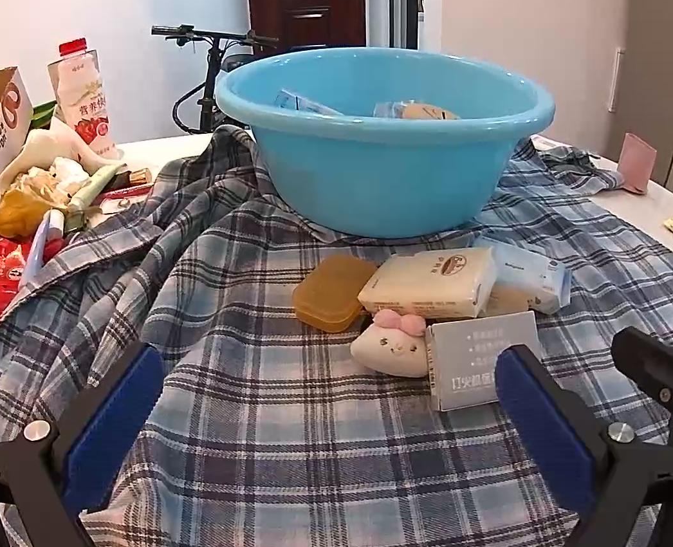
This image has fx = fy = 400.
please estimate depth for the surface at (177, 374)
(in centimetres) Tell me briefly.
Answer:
The surface at (177, 374) is at a depth of 20.4cm.
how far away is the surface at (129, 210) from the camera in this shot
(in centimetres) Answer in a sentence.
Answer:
In camera coordinates, the surface at (129, 210) has a depth of 30.8cm.
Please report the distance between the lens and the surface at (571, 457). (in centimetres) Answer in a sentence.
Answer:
The z-distance from the camera to the surface at (571, 457) is 6.8cm.
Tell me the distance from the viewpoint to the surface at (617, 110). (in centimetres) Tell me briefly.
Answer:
The camera is separated from the surface at (617, 110) by 143.5cm.
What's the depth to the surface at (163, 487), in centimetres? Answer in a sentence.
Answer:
In this image, the depth of the surface at (163, 487) is roughly 15.6cm.
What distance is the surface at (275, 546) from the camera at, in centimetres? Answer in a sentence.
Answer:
Seen from the camera, the surface at (275, 546) lies at a depth of 14.6cm.
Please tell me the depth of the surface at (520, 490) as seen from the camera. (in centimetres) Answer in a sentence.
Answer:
From the look of it, the surface at (520, 490) is 16.0cm from the camera.
